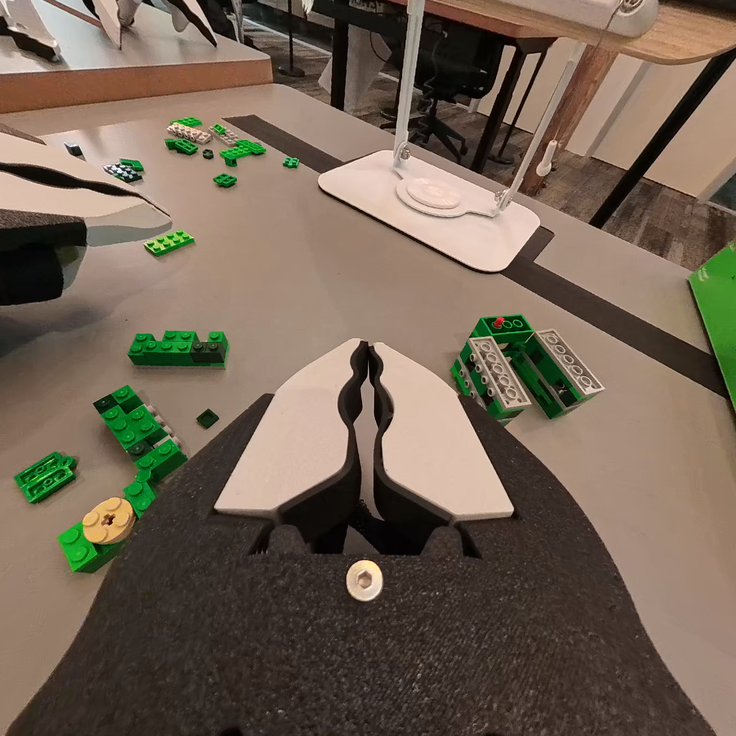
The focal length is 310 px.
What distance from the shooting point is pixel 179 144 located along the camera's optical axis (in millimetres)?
329

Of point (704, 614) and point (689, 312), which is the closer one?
point (704, 614)

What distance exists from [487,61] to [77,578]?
253.5 cm

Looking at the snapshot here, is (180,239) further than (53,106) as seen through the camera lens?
No

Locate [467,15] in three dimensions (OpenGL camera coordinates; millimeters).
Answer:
(359, 1267, -1109)

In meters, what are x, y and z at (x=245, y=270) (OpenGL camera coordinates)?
(-0.095, 0.076, -0.241)

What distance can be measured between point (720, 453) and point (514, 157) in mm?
2990

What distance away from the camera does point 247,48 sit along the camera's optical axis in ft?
1.704

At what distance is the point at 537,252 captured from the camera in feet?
1.068

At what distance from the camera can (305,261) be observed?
0.259 metres

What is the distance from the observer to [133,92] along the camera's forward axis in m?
0.396

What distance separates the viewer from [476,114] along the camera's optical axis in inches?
120.93

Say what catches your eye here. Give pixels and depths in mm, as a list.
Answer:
- red pin (499, 323): 194 mm
- bright green plate (168, 242): 239 mm
- black strip (598, 314): 276 mm

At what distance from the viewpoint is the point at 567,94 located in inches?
66.04

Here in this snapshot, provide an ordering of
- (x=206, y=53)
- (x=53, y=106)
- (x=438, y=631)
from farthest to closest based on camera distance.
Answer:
(x=206, y=53) → (x=53, y=106) → (x=438, y=631)

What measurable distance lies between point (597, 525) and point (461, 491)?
15.2cm

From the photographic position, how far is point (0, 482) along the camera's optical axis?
137mm

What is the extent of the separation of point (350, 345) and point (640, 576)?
18.3cm
